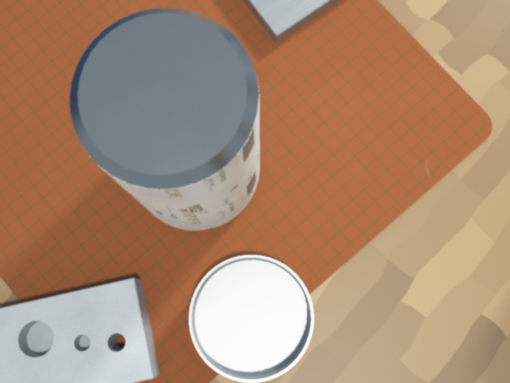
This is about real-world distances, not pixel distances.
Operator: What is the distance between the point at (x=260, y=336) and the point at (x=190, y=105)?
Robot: 0.145 metres
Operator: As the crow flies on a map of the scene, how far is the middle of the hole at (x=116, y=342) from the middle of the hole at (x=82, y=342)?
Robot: 0.016 metres
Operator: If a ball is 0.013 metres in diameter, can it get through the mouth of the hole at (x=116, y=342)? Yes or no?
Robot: No
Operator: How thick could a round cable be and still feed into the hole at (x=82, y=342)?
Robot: 0.008 metres
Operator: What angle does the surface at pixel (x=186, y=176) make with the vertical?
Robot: 45°
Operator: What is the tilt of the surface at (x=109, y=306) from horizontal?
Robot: 0°
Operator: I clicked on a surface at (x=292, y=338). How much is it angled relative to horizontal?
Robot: 0°
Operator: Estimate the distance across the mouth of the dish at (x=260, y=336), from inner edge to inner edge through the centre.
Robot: 0.057 metres
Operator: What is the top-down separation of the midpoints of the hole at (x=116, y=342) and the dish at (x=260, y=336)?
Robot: 0.065 metres
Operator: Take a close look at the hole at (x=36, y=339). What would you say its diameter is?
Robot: 0.017 metres
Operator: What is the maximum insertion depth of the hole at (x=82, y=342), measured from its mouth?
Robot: 0.009 metres
